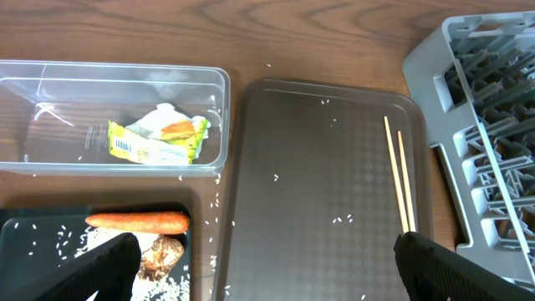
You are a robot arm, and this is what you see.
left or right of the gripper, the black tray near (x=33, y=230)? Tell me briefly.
From what I can see, left.

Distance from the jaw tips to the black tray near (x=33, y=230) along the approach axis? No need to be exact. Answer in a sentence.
The black tray near (x=33, y=230) is 20 centimeters ahead.

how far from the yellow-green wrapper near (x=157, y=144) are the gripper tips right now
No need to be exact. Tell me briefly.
About 30 centimeters.

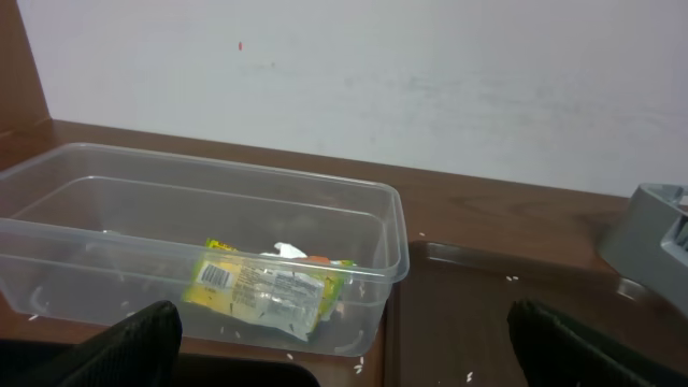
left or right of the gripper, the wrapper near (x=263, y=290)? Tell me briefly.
From what I can see, left.

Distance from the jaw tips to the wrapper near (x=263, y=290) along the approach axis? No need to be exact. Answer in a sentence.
The wrapper near (x=263, y=290) is 11 centimeters ahead.

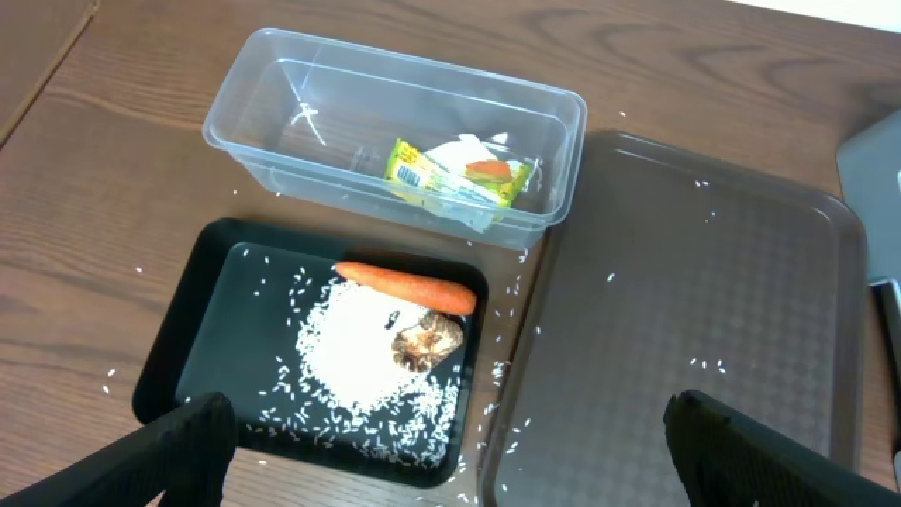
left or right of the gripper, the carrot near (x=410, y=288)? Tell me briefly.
From what I can see, left.

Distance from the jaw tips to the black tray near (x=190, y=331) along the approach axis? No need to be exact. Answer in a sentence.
The black tray near (x=190, y=331) is 27 centimeters ahead.

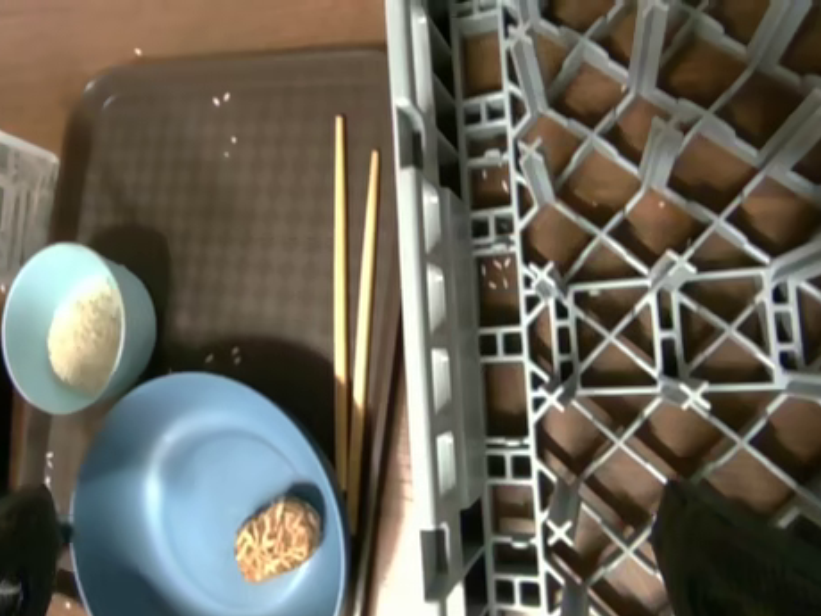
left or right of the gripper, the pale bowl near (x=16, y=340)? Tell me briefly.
From what I can see, left.

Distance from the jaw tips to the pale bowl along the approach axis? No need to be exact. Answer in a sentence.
The pale bowl is 31 centimeters ahead.

